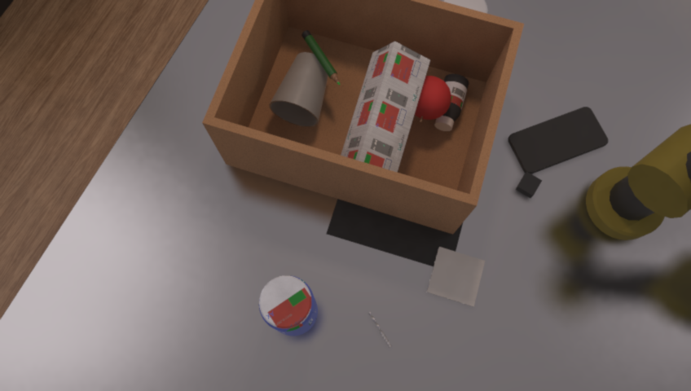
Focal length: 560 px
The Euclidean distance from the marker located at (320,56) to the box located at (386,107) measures 15.8 centimeters.
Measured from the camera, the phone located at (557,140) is 96.1 centimeters away.
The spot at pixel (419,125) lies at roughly 97.3 centimeters from the camera.
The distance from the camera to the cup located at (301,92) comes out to 89.9 centimeters.
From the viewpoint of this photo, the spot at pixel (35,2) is 209.7 centimeters away.
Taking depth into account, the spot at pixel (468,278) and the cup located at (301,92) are 40.2 centimeters apart.
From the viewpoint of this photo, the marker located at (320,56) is 91.4 centimeters away.
